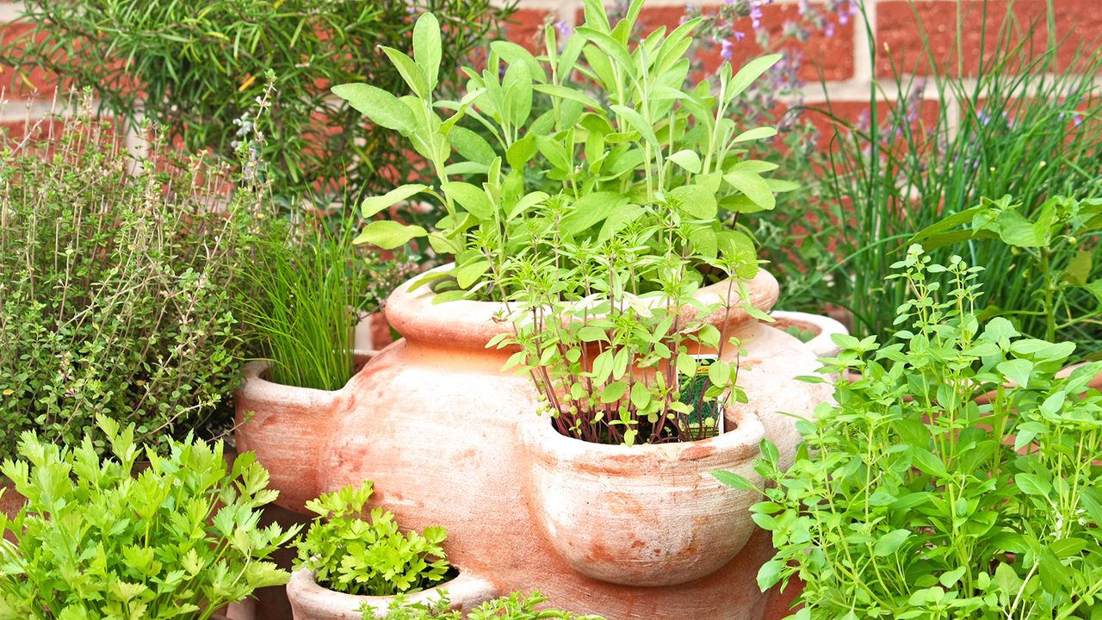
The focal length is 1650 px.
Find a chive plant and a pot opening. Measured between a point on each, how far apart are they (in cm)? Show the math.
Chive plant: pixel (307, 305), depth ≈ 110.6 cm
Pot opening: pixel (647, 430), depth ≈ 101.2 cm
Gap in the image plane ≈ 23.5 cm
Depth gap = 110.6 − 101.2 = 9.4 cm
Distance = √(gap in the image plane² + depth gap²) = √(23.5² + 9.4²) = 25.3 cm
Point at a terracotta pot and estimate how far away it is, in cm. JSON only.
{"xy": [642, 503], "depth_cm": 94.0}
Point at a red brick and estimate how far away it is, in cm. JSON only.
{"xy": [863, 120], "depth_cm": 156.5}
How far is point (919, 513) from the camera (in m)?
0.92
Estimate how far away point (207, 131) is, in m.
1.27
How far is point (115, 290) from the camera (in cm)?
105.1
